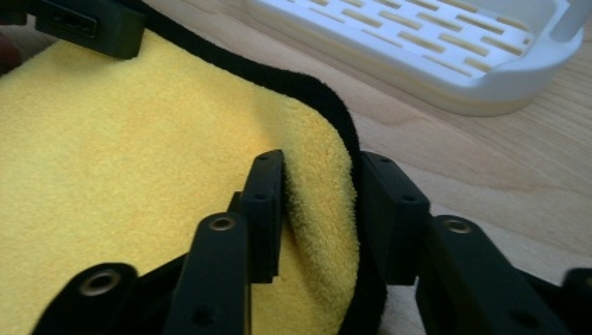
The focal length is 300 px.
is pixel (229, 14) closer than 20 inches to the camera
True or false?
true
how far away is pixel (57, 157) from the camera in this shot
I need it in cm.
roughly 10.4 centimeters
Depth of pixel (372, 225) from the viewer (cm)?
roughly 8.1 centimeters
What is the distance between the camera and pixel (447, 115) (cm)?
roughly 13.0 centimeters
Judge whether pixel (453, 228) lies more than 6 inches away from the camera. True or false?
false
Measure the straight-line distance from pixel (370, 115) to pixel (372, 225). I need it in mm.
roughly 66 millimeters
